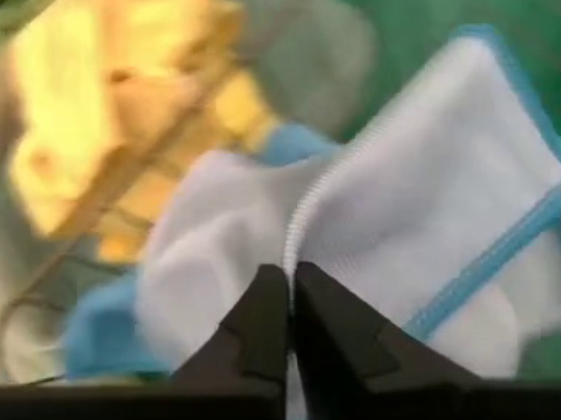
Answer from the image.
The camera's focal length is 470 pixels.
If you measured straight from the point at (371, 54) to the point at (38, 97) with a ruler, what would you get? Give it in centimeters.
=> The segment joining the point at (371, 54) and the point at (38, 97) has a length of 20.4cm.
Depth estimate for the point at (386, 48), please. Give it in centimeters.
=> Measured from the camera, the point at (386, 48) is 30.6cm away.
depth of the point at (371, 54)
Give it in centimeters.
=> Along the camera's viewing axis, the point at (371, 54) is 30.6cm out.
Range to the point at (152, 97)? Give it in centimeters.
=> The point at (152, 97) has a depth from the camera of 23.1cm.
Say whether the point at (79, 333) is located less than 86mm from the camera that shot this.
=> No
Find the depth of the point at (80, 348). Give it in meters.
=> The estimated depth of the point at (80, 348) from the camera is 0.210m.
